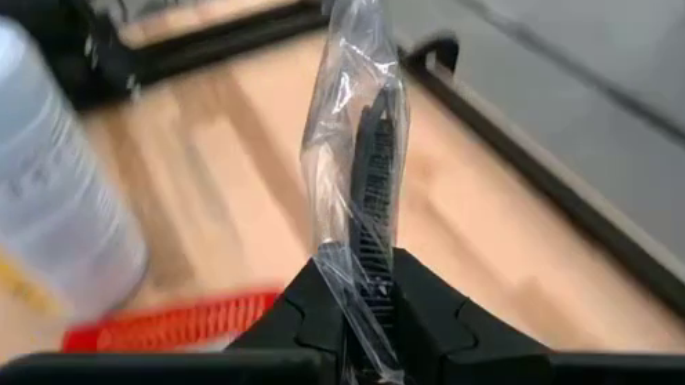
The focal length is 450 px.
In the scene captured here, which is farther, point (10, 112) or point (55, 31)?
point (55, 31)

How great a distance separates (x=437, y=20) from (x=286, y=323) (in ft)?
8.107

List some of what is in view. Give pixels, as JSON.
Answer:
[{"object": "clear-bagged dark comb", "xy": [369, 170]}]

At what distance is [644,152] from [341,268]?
77.38 inches

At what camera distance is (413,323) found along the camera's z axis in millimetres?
72

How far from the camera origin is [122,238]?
341mm

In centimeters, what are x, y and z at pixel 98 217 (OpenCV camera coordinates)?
(-17.3, 1.8, 30.7)

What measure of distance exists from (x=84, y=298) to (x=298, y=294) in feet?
1.062

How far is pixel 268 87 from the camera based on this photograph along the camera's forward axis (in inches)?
21.82

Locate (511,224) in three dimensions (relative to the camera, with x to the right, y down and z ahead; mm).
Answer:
(156, 29, 424)

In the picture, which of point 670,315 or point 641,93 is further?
point 641,93

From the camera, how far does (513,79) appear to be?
6.530 ft

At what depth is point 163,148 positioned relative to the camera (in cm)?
48.5

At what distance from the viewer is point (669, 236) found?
145.6 centimetres

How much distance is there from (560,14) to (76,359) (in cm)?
272.8

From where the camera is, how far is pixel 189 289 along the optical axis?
0.377m

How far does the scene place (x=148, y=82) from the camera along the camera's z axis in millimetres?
554

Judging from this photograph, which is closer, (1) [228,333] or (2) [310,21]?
(1) [228,333]
